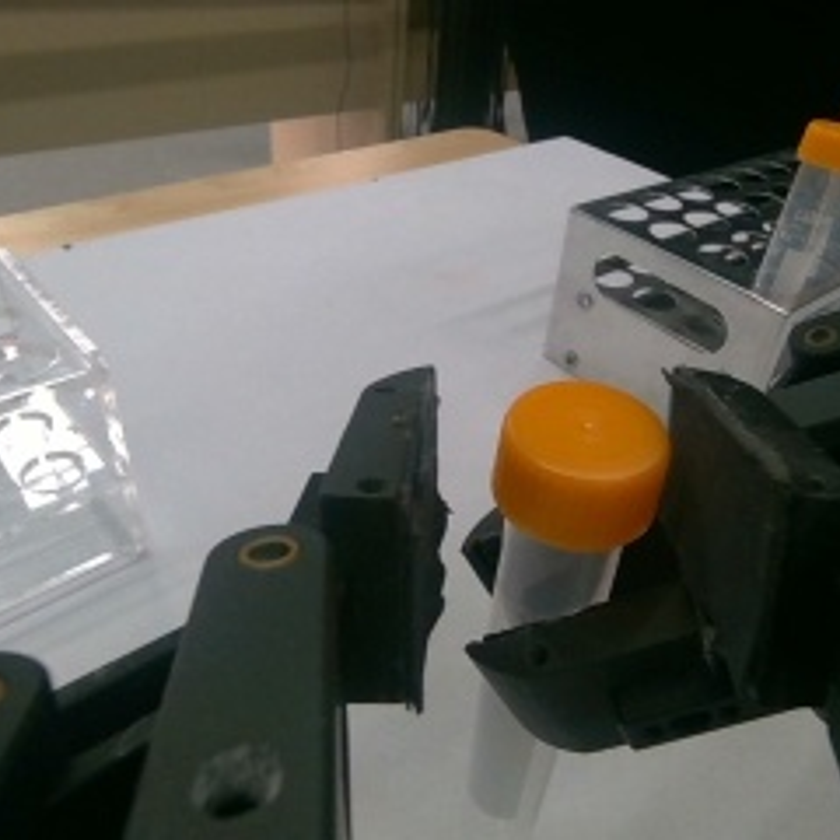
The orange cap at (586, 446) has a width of 20 mm.
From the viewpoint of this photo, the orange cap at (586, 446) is 92 mm away.
